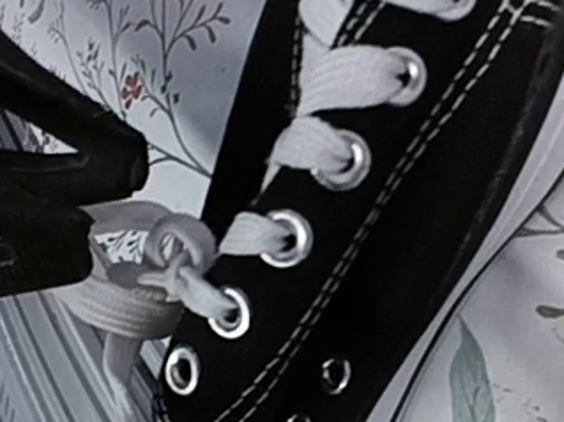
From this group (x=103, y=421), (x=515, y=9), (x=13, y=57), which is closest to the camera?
(x=515, y=9)

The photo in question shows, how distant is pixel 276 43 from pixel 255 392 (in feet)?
0.254

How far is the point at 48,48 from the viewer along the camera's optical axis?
1.056ft

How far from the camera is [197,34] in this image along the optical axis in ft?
0.703

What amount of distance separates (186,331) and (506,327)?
6.9cm

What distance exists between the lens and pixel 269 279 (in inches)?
4.03

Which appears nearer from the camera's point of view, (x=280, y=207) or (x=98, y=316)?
(x=280, y=207)

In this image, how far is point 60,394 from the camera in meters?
0.284

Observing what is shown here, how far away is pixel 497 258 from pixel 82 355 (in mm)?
206

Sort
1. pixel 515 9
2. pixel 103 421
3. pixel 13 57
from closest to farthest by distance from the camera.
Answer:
pixel 515 9, pixel 13 57, pixel 103 421

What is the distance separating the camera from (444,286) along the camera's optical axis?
101 millimetres

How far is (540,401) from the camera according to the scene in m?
0.117

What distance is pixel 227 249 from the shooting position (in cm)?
10.7

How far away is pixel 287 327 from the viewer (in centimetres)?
10.4

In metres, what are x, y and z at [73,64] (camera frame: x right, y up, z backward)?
(-0.108, 0.075, -0.293)

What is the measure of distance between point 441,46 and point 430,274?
1.53 inches

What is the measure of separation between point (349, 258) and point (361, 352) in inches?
0.73

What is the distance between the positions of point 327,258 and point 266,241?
1.1cm

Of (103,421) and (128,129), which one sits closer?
(128,129)

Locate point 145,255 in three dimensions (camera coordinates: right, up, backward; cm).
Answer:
(-2.8, -0.9, -12.0)

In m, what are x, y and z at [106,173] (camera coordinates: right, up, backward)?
(-0.039, 0.008, -0.131)

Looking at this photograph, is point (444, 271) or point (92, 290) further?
point (92, 290)

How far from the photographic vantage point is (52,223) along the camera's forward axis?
4.09 inches
